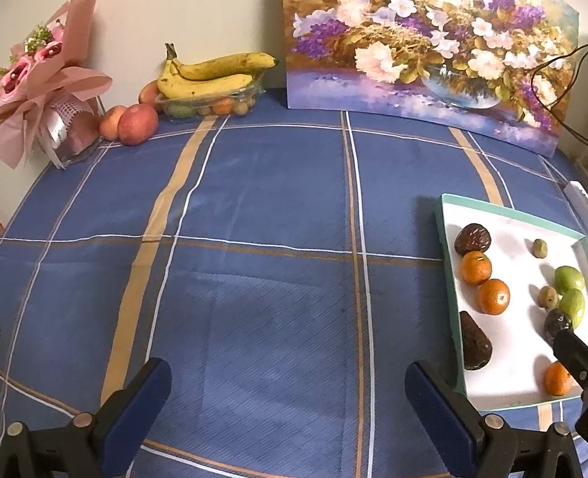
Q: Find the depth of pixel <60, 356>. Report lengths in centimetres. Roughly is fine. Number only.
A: 20
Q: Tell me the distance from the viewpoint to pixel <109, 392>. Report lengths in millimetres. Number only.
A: 188
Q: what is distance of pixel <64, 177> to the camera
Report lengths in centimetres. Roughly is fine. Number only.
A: 40
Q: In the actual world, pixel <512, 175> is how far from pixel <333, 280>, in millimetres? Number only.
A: 374
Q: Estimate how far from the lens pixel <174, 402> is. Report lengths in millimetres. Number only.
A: 189
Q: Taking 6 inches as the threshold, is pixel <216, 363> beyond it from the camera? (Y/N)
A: Y.
